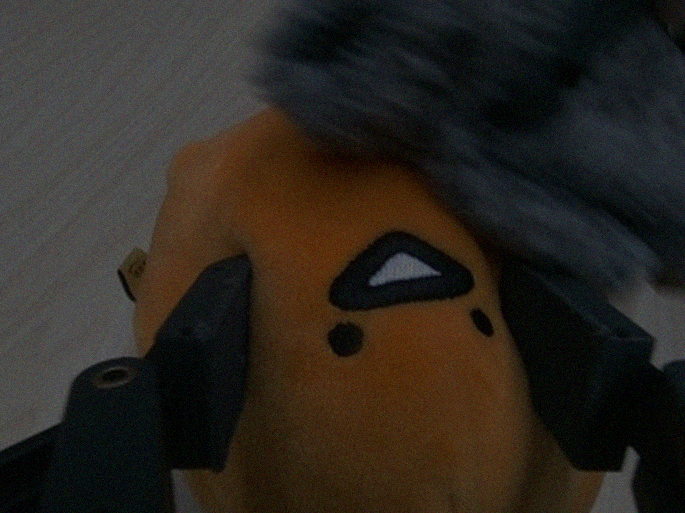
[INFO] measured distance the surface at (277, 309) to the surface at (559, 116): 7cm
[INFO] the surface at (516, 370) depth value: 8cm
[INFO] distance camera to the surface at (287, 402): 8cm
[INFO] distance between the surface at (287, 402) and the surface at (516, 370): 4cm
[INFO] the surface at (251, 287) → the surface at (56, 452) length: 4cm
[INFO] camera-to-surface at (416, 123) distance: 10cm
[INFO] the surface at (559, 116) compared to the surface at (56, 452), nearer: The surface at (56, 452)
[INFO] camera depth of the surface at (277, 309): 9cm
